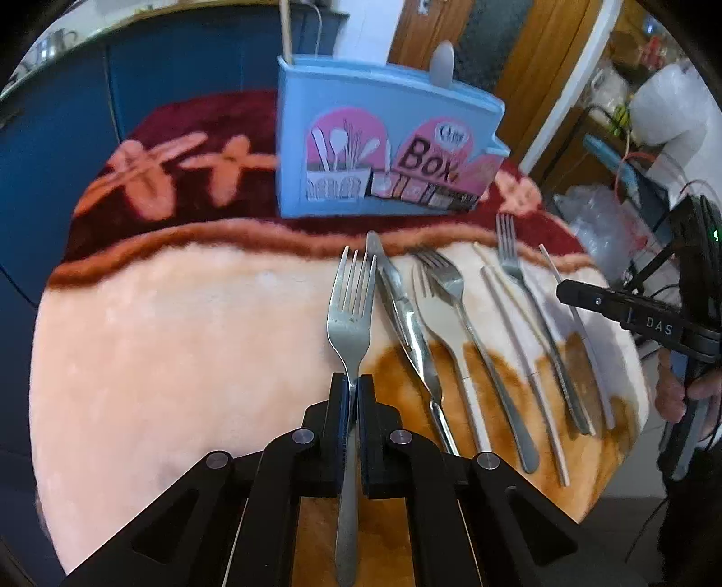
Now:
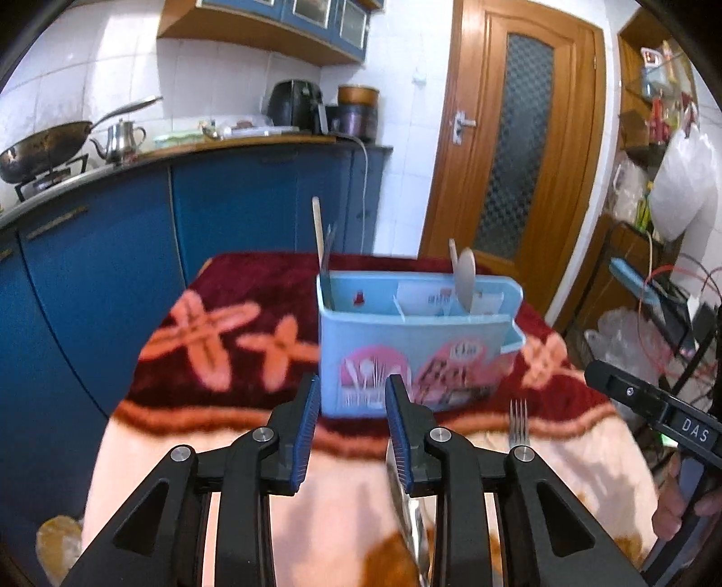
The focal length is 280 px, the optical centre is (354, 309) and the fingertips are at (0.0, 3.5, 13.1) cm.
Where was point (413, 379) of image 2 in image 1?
[392, 159]
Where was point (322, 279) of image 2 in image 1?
[285, 53]
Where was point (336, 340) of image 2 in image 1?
[301, 101]
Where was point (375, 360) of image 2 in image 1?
[348, 127]
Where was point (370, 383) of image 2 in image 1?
[342, 162]
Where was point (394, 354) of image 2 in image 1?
[371, 120]
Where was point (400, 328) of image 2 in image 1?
[379, 86]
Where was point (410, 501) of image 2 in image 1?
[404, 307]
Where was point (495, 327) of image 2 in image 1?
[483, 115]
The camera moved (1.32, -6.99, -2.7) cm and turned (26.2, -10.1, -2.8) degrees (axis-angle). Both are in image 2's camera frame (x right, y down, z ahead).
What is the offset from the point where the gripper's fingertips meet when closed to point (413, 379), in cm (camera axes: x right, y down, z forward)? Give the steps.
Match in image 1: (392, 159)
Lens distortion: too large to triangulate
Estimated depth: about 21.2 cm
Right of the camera: about 4.6 cm
Down from the camera: about 5.5 cm
From the fingertips = (right, down, depth) - fingertips = (4.6, 5.5, 21.2) - (0.0, 3.5, 13.1) = (4.6, 2.0, 8.1) cm
Is that point where the fingertips would close? no
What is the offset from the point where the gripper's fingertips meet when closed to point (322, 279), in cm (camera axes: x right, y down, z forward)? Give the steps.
Match in image 1: (285, 53)
Lens distortion: too large to triangulate
Estimated depth: about 20.9 cm
Right of the camera = (x - centre x) * depth / focal length = (322 - 354) * 20.9 / 280 = -2.4 cm
Down from the camera = (y - centre y) * depth / focal length = (279 - 309) * 20.9 / 280 = -2.2 cm
From the fingertips = (right, down, depth) - fingertips = (-2.4, -2.2, 20.9) - (0.0, 3.5, 13.1) = (-2.4, -5.7, 7.8) cm
Is that point where the fingertips would close? no
